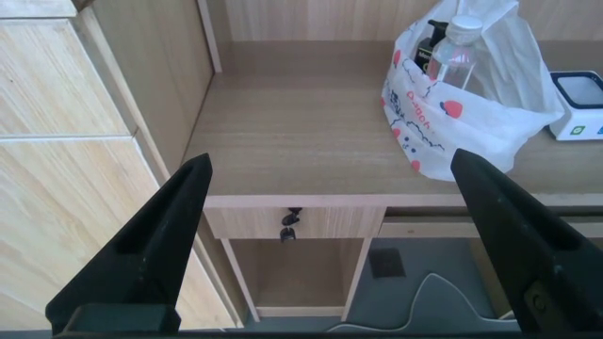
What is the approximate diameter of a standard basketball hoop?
About 46 centimetres (18 inches)
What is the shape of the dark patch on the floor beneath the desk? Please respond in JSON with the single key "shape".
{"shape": "square"}
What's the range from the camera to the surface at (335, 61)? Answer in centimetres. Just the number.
65.7
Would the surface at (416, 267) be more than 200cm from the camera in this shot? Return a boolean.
False
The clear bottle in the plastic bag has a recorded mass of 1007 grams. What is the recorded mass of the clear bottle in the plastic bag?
The recorded mass of the clear bottle is 1007 grams.
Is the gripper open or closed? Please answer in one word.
Open
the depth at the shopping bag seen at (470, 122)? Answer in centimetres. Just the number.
39.8
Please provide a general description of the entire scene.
The photo shows a light wood-grain desk with a drawer front and an open compartment below it, beside a pale wooden cabinet on the left. A white plastic bag with red and blue printing stands on the desk and holds bottles, with a white and dark object to its right. Two dark gripper fingers extend into view from the lower corners, and a pale cable runs across the grey floor.
